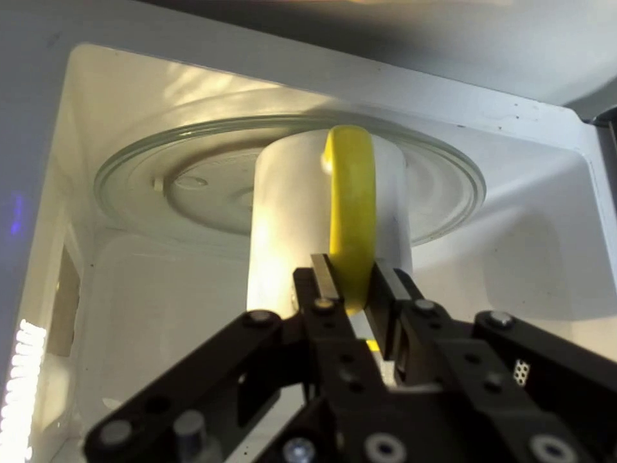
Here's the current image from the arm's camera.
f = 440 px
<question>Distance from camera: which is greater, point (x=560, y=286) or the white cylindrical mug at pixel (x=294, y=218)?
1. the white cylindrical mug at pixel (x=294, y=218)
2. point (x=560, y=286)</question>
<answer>2.</answer>
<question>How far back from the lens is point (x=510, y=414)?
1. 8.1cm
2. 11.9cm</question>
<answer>1.</answer>
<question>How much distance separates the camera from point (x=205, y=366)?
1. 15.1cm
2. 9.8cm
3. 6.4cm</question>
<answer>2.</answer>
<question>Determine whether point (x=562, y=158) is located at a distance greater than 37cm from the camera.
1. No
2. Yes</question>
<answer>1.</answer>
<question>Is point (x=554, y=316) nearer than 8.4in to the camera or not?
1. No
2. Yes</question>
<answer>1.</answer>
